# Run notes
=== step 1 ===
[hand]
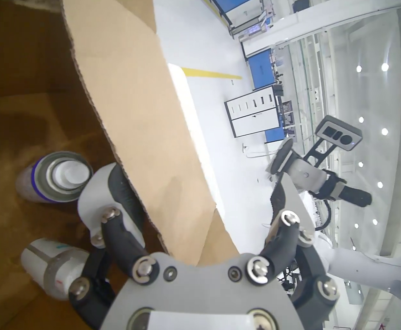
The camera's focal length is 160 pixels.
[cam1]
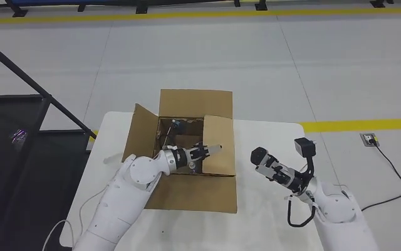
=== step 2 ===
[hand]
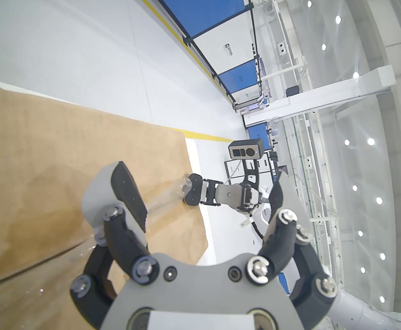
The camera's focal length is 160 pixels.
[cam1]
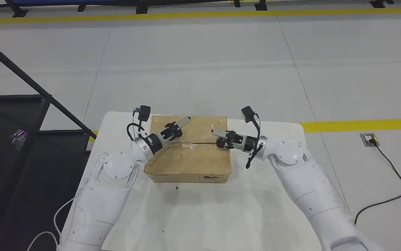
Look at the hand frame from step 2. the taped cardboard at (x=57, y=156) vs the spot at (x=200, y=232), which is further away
the spot at (x=200, y=232)

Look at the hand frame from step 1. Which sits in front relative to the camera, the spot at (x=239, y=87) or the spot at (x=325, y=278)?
the spot at (x=325, y=278)

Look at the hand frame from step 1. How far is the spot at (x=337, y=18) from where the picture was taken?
353.4 centimetres

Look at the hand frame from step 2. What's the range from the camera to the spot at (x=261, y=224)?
34.1 centimetres

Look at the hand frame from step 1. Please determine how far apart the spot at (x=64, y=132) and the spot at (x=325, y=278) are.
29.9 centimetres

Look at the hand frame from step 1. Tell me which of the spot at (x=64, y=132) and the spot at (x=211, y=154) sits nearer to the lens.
the spot at (x=64, y=132)

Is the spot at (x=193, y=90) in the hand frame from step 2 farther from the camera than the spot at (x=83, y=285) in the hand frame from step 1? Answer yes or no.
yes

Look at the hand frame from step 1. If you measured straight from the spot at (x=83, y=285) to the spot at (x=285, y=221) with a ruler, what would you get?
9.7 centimetres

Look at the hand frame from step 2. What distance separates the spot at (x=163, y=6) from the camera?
181.1 centimetres

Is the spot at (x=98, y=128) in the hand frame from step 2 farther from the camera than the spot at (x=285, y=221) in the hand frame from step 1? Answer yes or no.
yes

